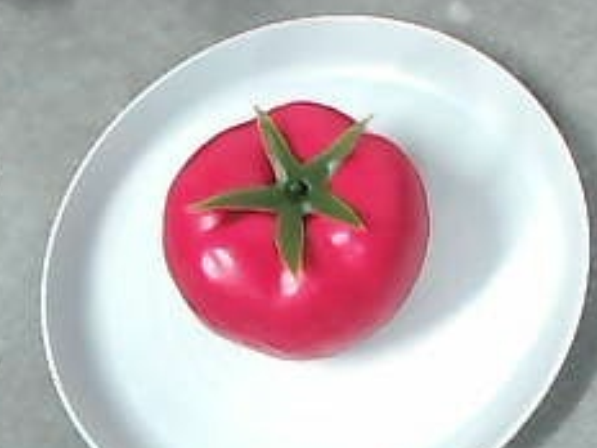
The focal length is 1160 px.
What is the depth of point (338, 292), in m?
0.336
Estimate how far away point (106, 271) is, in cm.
41.6
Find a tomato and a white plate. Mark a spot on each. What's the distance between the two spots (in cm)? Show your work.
Tomato: at (297, 212), depth ≈ 33.6 cm
White plate: at (253, 444), depth ≈ 37.7 cm
Difference across the image ≈ 7.5 cm
Depth difference = 37.7 − 33.6 = 4.1 cm
Distance = √(difference across the image² + depth difference²) = √(7.5² + 4.1²) = 8.5 cm
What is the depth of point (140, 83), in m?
0.451
